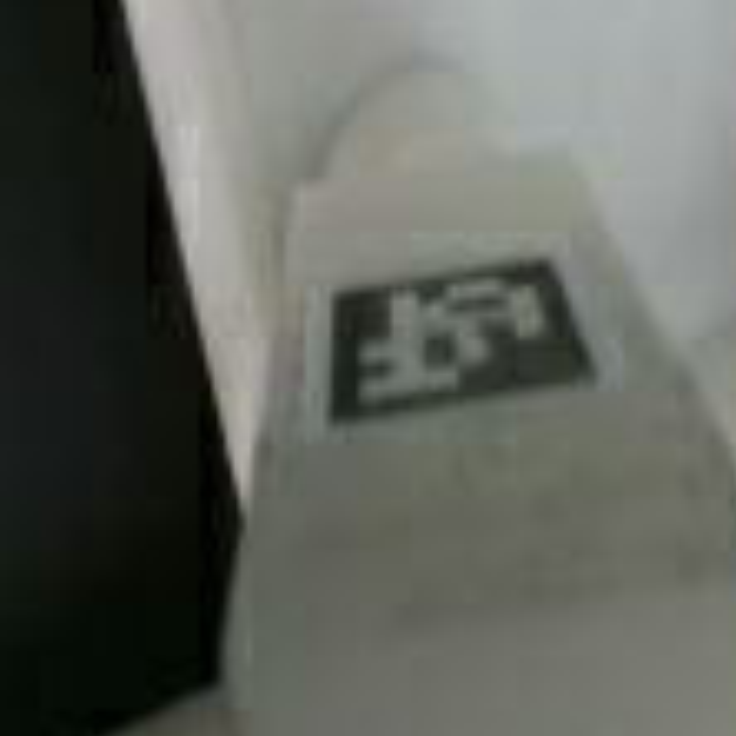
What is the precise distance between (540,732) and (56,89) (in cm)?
10.3

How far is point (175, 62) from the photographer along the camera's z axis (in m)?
0.116

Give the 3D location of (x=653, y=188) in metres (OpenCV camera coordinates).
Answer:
(0.040, -0.014, 0.145)

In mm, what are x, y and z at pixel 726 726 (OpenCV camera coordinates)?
(22, 12, 63)

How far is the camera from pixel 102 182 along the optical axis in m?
0.147

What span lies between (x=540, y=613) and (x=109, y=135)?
10.0 centimetres

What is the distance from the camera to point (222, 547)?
0.157m

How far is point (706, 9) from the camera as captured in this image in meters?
0.141

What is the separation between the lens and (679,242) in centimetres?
14.6

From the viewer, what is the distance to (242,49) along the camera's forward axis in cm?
14.1

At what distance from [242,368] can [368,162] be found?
0.079ft

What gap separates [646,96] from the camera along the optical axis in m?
0.143

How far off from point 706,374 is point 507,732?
0.090 m

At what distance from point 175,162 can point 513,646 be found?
2.64 inches

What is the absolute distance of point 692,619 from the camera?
0.202 ft

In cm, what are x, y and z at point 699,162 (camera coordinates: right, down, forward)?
(4.6, -1.6, 14.4)

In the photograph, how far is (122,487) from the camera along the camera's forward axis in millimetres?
155
